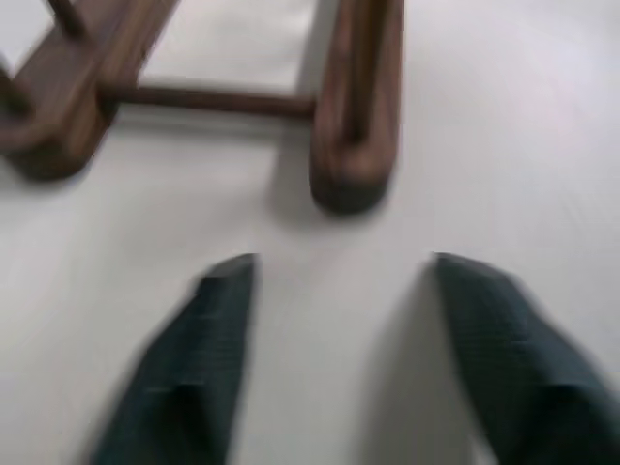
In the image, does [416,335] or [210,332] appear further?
[416,335]

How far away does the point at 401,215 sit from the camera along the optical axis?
0.113m

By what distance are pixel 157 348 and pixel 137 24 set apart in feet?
0.414

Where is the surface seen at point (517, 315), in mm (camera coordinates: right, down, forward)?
(38, 15, 69)

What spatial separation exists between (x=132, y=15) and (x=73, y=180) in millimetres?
67

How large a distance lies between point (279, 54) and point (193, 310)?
0.113 m

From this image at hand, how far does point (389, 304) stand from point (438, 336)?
14 mm

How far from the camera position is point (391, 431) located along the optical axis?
0.277 ft

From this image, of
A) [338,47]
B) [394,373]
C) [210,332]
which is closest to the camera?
[210,332]

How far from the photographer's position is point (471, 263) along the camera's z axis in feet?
0.291

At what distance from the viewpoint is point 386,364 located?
9.3 cm

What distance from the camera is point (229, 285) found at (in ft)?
0.261

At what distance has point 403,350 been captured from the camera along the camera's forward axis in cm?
9.5

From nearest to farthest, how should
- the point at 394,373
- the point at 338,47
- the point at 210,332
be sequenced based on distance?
the point at 210,332, the point at 394,373, the point at 338,47

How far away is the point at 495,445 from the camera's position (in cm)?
7.2

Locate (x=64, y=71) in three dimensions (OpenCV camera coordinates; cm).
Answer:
(-7.7, -5.1, 11.9)

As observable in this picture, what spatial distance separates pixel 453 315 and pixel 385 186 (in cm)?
3.9

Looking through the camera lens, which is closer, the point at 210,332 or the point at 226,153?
the point at 210,332

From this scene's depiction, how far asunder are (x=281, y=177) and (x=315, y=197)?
0.52 inches

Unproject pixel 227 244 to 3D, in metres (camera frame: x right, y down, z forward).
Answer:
(-0.023, 0.003, 0.107)

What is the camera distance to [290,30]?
0.154m

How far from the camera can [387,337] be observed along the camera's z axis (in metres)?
0.096
